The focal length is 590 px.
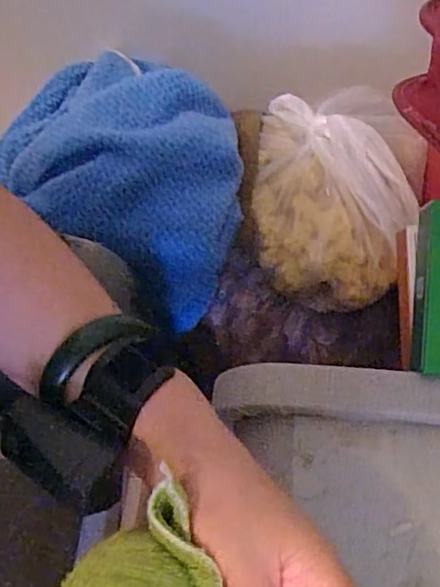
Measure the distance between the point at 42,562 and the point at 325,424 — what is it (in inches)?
22.86

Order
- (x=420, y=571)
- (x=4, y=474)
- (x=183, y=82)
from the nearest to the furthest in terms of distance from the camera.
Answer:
(x=420, y=571) → (x=183, y=82) → (x=4, y=474)

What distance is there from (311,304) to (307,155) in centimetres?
14.5

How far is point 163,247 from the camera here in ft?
1.766

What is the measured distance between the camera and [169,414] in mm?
307

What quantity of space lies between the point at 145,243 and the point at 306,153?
184 mm

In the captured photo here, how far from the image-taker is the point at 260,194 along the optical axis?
59.0cm

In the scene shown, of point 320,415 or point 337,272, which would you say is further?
point 337,272

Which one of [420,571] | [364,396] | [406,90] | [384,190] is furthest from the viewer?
[384,190]

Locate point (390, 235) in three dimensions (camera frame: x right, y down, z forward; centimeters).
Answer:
(15.1, -5.1, 51.9)

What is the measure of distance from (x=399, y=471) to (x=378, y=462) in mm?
13

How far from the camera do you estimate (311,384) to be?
0.373 metres

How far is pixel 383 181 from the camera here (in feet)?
1.707

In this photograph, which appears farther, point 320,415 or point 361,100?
point 361,100

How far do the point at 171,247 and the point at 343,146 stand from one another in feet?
0.602

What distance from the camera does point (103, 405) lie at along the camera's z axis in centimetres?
31.2

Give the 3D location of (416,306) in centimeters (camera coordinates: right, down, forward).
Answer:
(14.7, 0.9, 43.4)

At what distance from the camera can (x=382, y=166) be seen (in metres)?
0.521

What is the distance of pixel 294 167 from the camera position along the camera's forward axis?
581 millimetres

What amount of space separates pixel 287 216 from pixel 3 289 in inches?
12.04

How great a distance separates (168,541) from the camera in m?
0.260

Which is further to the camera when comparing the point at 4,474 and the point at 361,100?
the point at 4,474

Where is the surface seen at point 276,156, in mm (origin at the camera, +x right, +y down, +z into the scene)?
(58, -138, 597)
